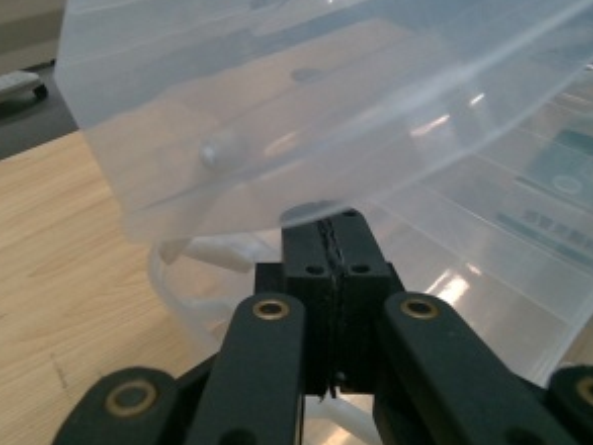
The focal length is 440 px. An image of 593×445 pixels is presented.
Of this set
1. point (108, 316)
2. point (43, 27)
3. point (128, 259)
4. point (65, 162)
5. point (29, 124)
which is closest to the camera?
point (108, 316)

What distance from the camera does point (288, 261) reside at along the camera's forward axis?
3.40 inches

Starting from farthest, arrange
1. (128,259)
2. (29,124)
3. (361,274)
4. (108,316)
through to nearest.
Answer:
(29,124) → (128,259) → (108,316) → (361,274)

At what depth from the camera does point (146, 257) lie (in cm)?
34.5

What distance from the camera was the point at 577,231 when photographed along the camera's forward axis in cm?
35.9

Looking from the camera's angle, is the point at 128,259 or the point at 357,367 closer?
the point at 357,367

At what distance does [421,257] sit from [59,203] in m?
0.322

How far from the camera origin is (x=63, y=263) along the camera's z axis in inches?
13.48

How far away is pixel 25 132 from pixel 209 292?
5.318 feet

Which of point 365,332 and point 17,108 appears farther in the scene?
point 17,108

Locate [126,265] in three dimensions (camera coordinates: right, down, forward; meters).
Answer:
(-0.135, 0.034, 0.341)

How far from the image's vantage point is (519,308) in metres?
0.306

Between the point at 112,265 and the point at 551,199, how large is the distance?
37.1cm

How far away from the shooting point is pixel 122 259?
1.134ft

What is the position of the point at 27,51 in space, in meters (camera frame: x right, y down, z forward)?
(-0.795, -0.505, 1.235)

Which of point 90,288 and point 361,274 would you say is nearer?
point 361,274

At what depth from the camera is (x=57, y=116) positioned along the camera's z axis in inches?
65.10

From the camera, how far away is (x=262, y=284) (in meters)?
0.093

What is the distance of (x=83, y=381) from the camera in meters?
0.273

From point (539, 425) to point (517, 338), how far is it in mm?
270

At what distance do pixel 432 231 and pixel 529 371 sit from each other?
4.89 inches

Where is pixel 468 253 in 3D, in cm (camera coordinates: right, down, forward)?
(13.0, 2.4, 34.3)

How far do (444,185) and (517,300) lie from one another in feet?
0.415
